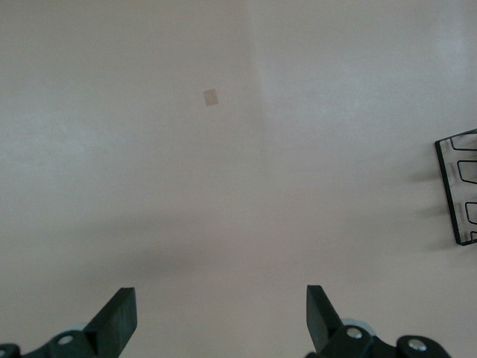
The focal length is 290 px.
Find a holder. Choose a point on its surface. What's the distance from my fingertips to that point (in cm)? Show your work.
Where the fingertips would meet: at (222, 291), depth: about 16.4 cm
Holder: at (458, 190), depth: about 59.0 cm
Forward = object depth - fingertip depth = 59.0 - 16.4 = 42.6 cm
Right of the fingertips: about 46.0 cm
Down from the fingertips: about -4.5 cm
Straight-line distance = sqrt(forward^2 + right^2 + down^2) = sqrt(42.6^2 + 46.0^2 + (-4.5)^2) = 62.9 cm
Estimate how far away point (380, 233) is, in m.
0.60
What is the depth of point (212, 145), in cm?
57.3
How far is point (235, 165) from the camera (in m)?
0.58
